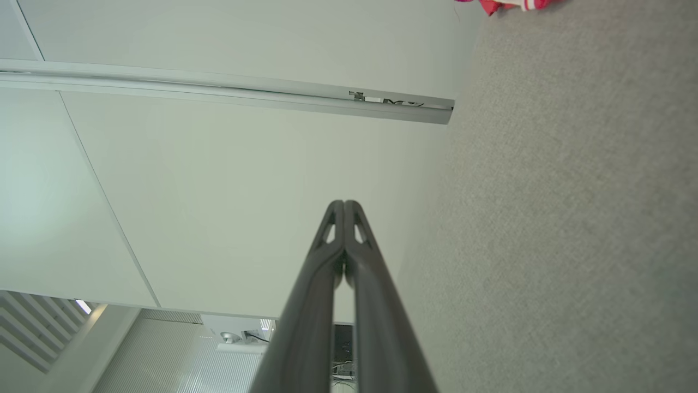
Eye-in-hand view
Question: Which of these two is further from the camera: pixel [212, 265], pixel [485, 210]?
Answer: pixel [212, 265]

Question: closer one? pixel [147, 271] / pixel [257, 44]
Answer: pixel [257, 44]

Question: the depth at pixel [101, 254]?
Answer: about 1.003 m

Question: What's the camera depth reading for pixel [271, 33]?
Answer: about 0.566 m

